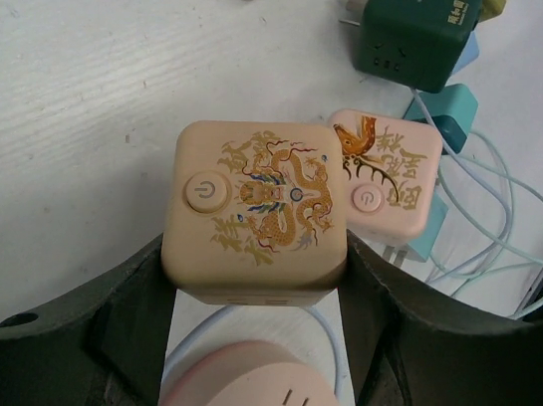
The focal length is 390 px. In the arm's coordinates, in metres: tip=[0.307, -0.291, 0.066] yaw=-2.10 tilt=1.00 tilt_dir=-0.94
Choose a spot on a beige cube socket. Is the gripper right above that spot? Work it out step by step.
Beige cube socket: at (256, 231)
Going straight down, the gripper lands at: (260, 234)
Offset right in the picture ≈ -0.018 m
Offset up in the picture ≈ 0.006 m
Picture right, in the arm's axes = (cos(yaw), sin(yaw)) = (cos(-2.10), sin(-2.10)) = (-0.505, -0.863)
Picture up, in the arm's axes = (-sin(yaw), cos(yaw)) = (0.863, -0.505)
Move = offset right × picture right + offset up × picture up = -0.018 × (-0.505, -0.863) + 0.006 × (0.863, -0.505) = (0.014, 0.013) m
Target = tip + move = (0.307, -0.291) + (0.014, 0.013) = (0.321, -0.278) m
Length of the move = √(0.014² + 0.013²) = 0.019 m
Lined up (within 0.02 m)? 0.019 < 0.02, so yes
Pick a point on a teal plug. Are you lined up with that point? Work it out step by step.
Teal plug: at (452, 107)
Going straight down, the gripper lands at: (260, 234)
Offset right in the picture ≈ 0.156 m
Offset up in the picture ≈ 0.069 m
Picture right, in the arm's axes = (cos(yaw), sin(yaw)) = (cos(-2.10), sin(-2.10)) = (-0.505, -0.863)
Picture up, in the arm's axes = (-sin(yaw), cos(yaw)) = (0.863, -0.505)
Move = offset right × picture right + offset up × picture up = 0.156 × (-0.505, -0.863) + 0.069 × (0.863, -0.505) = (-0.019, -0.169) m
Target = tip + move = (0.307, -0.291) + (-0.019, -0.169) = (0.288, -0.460) m
Length of the move = √((-0.019)² + (-0.169)²) = 0.170 m
Lined up (within 0.02 m)? 0.170 ≥ 0.02, so no
